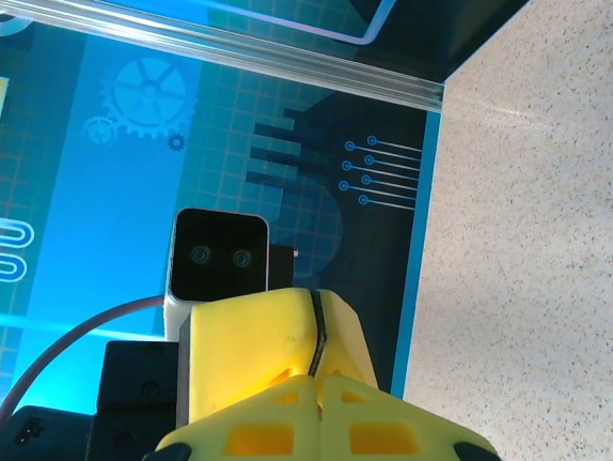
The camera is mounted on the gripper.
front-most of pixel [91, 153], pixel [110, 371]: pixel [110, 371]
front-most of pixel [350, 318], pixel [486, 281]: pixel [350, 318]
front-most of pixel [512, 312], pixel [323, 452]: pixel [323, 452]
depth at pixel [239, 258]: 7.4 inches
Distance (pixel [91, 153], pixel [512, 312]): 26.0 inches
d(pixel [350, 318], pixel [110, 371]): 3.7 inches
